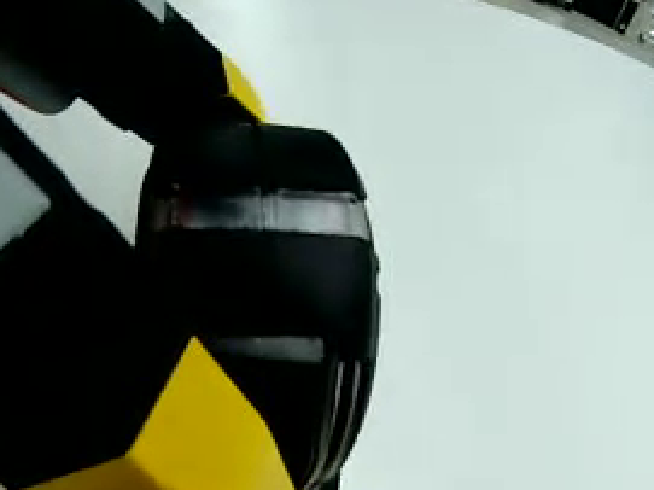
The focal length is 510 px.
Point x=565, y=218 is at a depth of twenty-five centimetres.
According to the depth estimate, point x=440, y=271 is twenty centimetres from the camera.
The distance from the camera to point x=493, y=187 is twenty-five centimetres.
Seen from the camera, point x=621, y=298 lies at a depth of twenty-two centimetres.
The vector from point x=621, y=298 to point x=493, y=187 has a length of nine centimetres.
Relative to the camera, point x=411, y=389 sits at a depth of sixteen centimetres.
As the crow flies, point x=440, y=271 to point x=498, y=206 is six centimetres.
